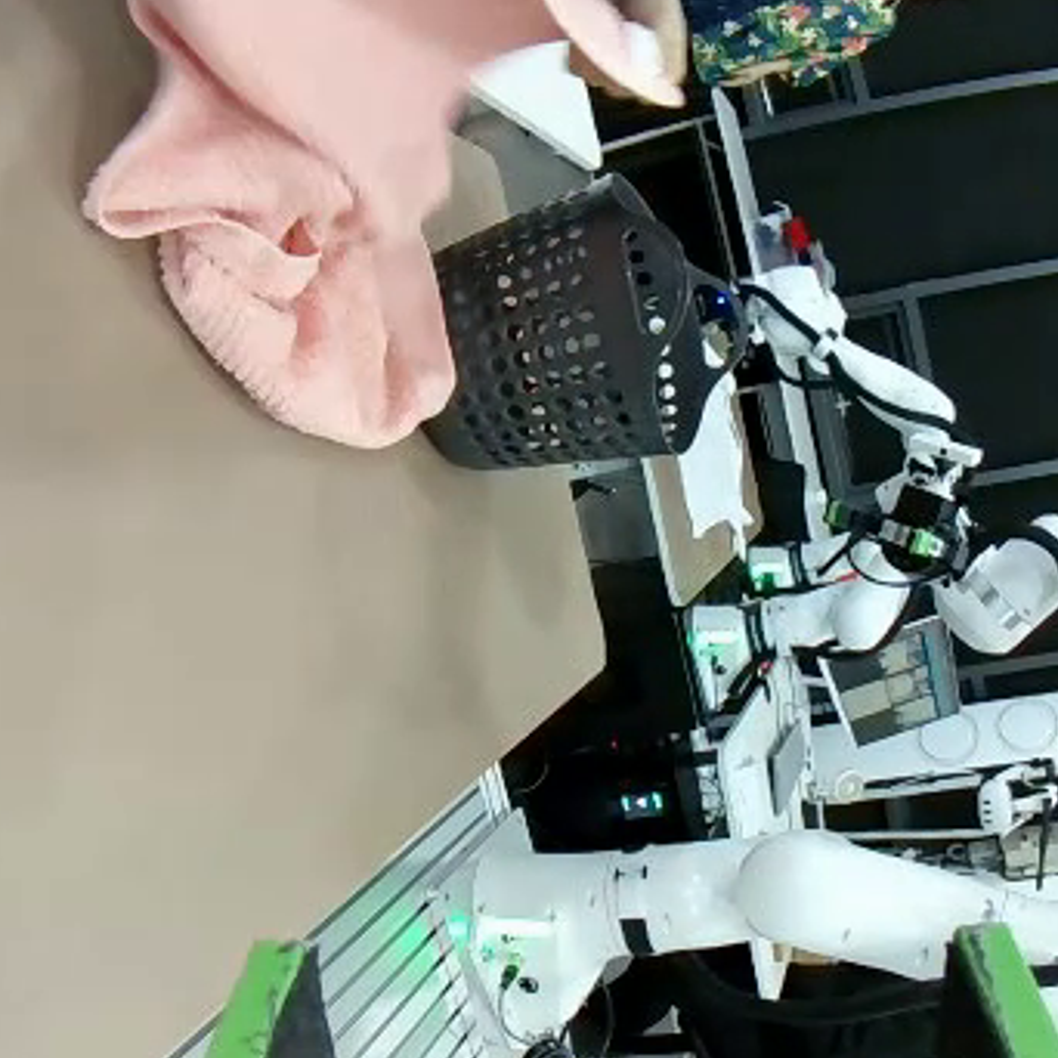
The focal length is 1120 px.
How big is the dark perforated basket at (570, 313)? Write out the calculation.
Physical size ≈ 20.6 cm
Edges: (555, 203), (577, 459)
Size in the image = sqrt((577 - 555)^2 + (459 - 203)^2) = 257 px
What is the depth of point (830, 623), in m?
2.127
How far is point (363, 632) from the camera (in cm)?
75.9
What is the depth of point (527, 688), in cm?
102.4
